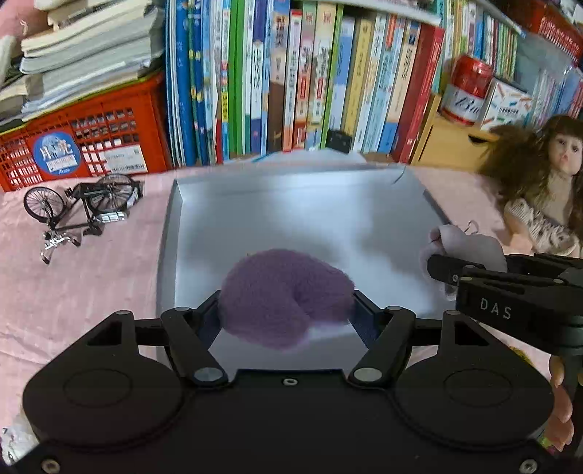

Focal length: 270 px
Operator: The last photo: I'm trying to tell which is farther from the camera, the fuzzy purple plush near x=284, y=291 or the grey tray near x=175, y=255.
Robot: The grey tray
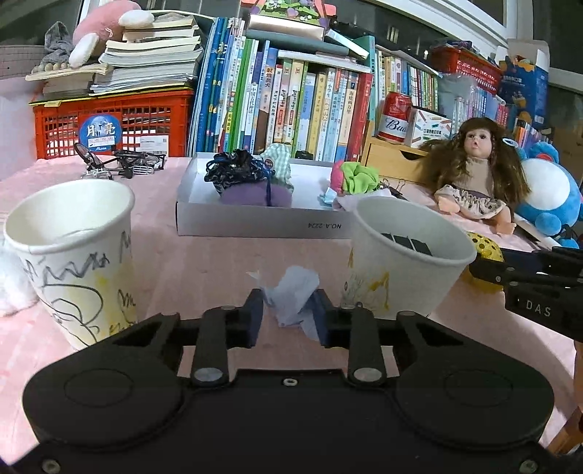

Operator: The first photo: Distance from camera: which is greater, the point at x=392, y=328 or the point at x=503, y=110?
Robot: The point at x=503, y=110
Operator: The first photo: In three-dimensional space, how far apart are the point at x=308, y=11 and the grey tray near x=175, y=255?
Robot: About 31.8 centimetres
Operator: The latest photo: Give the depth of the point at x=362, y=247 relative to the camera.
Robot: About 13.5 centimetres
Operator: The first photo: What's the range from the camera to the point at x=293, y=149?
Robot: About 40.6 centimetres
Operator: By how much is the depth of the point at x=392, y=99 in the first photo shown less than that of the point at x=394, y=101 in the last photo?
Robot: 15.2 centimetres
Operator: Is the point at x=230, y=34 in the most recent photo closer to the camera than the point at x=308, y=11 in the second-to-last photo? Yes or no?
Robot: No
